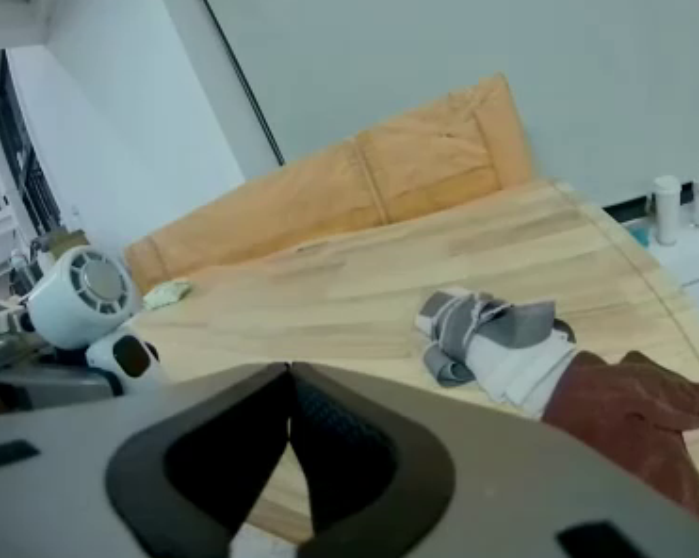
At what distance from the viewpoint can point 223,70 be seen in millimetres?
873

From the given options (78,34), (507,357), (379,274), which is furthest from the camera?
(78,34)

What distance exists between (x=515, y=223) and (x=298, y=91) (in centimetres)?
88.4

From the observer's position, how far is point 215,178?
0.978 meters

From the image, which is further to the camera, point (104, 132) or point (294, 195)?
point (104, 132)

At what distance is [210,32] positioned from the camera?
811 millimetres

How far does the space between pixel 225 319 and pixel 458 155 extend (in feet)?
2.282

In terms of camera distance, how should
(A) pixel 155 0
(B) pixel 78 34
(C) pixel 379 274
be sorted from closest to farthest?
(C) pixel 379 274 < (A) pixel 155 0 < (B) pixel 78 34

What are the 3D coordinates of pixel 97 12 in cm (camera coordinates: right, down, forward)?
(-120.1, -128.3, 66.6)

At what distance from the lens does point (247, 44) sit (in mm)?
851

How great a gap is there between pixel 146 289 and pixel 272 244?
1.100 metres

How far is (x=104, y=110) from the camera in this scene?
98.7 cm

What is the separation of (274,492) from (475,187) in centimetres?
73.6

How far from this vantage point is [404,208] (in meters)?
0.779

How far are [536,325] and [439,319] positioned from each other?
0.104 m

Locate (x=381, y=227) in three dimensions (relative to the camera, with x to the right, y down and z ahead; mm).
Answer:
(92, -143, 797)

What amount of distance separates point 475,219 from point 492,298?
1.178 ft

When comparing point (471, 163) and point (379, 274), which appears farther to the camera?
point (471, 163)

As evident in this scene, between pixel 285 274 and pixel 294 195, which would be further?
pixel 294 195

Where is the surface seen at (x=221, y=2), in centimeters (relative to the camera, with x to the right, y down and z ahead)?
(-48.8, -113.1, 75.9)

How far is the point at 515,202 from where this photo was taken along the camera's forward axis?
579 mm

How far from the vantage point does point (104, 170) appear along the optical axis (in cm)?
122.8

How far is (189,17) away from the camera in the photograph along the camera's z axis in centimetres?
71.7
